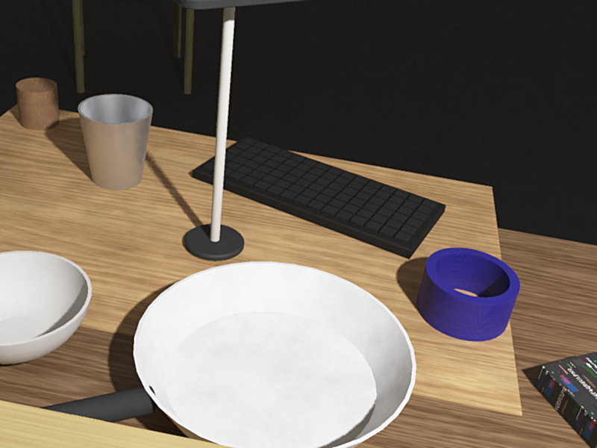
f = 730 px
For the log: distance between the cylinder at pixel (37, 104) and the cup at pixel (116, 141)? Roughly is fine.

8 inches

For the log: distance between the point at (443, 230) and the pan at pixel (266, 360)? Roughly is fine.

13 inches

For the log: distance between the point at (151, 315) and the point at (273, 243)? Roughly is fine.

9 inches

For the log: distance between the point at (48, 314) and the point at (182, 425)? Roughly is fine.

8 inches

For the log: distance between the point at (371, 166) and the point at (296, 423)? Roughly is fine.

20 inches

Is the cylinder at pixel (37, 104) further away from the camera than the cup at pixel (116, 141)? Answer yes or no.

yes

